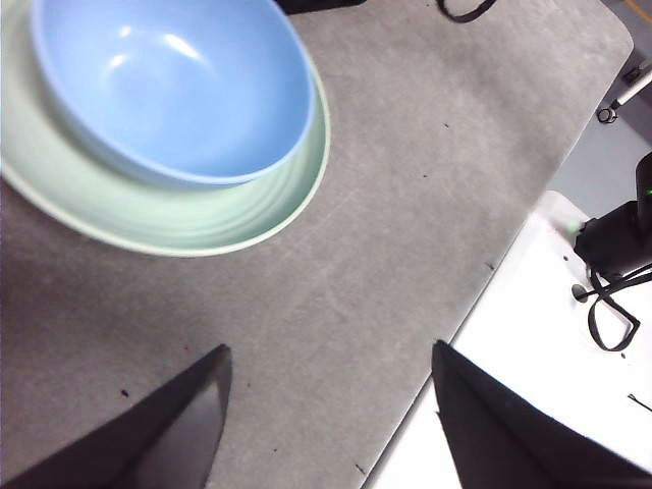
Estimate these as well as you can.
Along the gripper's pointing direction, the plate at (184, 218) lies ahead of the fingertips by 0.18 m.
Measured left/right from the fingertips, the bowl at (174, 86) sits 0.11 m to the left.
Measured sideways from the fingers, the position of the plate at (184, 218) is 0.10 m to the left.
The gripper's remaining advance to be level with the bowl at (174, 86) is 0.23 m.
In the camera picture, the vertical way to aim at the bowl at (174, 86) is up.
